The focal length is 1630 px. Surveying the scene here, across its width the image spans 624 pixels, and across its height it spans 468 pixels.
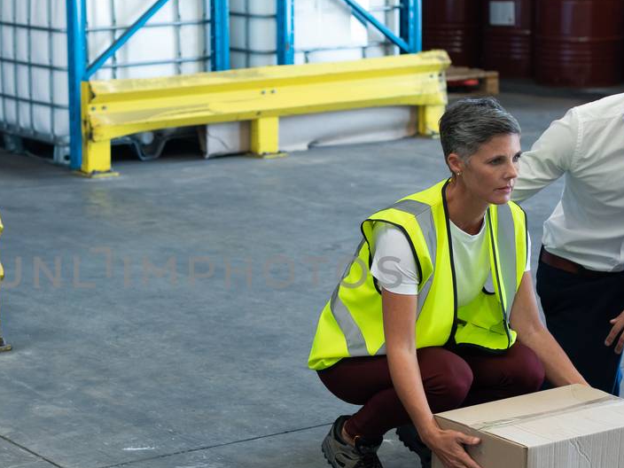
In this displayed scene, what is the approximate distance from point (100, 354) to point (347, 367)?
202 cm

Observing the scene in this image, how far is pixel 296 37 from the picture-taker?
11.5 metres

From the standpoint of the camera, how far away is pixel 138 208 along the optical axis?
965 cm

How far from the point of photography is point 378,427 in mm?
4950

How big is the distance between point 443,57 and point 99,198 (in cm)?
324

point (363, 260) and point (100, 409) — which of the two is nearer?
point (363, 260)

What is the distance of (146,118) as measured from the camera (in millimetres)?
10726

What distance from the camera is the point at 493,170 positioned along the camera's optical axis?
458 cm

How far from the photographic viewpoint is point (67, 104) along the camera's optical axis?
425 inches

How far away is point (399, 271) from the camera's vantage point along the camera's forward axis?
182 inches

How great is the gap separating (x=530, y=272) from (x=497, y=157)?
0.58m

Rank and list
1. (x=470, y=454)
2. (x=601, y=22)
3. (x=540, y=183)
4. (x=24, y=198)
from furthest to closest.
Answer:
(x=601, y=22) > (x=24, y=198) > (x=540, y=183) > (x=470, y=454)

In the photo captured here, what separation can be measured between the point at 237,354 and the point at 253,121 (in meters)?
4.78

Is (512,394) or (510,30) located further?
(510,30)

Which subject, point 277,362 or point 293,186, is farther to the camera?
point 293,186

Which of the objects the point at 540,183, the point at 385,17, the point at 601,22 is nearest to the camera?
the point at 540,183

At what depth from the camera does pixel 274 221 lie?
366 inches

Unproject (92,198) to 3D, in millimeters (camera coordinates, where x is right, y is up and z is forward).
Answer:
(-1348, 222, 9959)

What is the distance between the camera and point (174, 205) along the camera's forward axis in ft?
32.0

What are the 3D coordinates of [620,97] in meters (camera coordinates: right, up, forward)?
(1.00, 0.44, 5.41)

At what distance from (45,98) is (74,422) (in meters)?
5.48

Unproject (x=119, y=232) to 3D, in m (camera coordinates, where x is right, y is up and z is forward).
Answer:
(-1.07, 0.01, 9.01)

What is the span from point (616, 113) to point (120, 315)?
279cm
